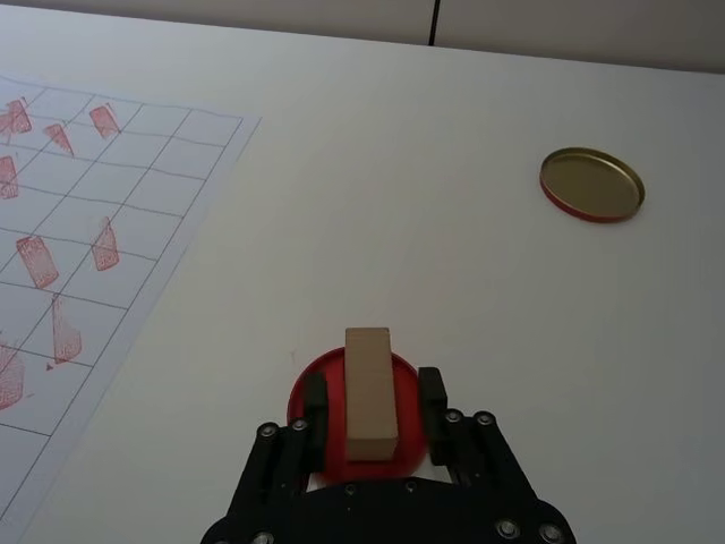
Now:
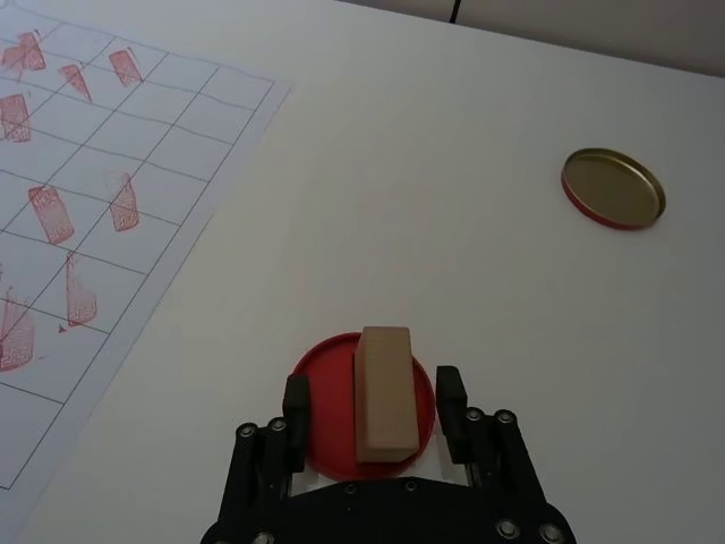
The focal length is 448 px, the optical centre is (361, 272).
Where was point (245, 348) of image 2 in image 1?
[222, 371]
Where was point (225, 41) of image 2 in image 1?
[198, 86]
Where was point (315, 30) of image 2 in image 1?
[282, 66]
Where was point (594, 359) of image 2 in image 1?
[575, 352]
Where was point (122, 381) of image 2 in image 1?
[104, 413]
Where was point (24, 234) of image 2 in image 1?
[11, 282]
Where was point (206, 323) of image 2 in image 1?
[184, 350]
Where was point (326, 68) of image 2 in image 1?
[294, 100]
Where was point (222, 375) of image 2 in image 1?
[200, 399]
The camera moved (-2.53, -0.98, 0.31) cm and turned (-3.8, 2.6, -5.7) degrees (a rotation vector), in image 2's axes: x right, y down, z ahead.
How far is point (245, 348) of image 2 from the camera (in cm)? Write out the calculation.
Match in image 1: (222, 371)
Lens distortion: small
Corrected for the turn = (222, 371) rotated by (3.8, -2.6, 5.7) degrees = (193, 326)
Disparity in x = 193 - 245 = -52 px
Pixels from centre = 193 - 361 = -168 px
Depth = (focal length * move right - pixels from centre * move ahead) / disparity = (448 * (-2.53) - (-168) * 0.31) / (-52) = (-1133.44 - (-52.08)) / (-52) = -1081.36 / (-52) = 20.8 cm
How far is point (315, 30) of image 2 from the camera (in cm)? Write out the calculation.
Match in image 1: (282, 66)
Lens distortion: small
Corrected for the turn = (282, 66) rotated by (3.8, -2.6, 5.7) degrees = (281, 19)
Disparity in x = 281 - 315 = -34 px
Pixels from centre = 281 - 361 = -80 px
Depth = (focal length * move right - pixels from centre * move ahead) / disparity = (448 * (-2.53) - (-80) * 0.31) / (-34) = (-1133.44 - (-24.8)) / (-34) = -1108.64 / (-34) = 32.6 cm
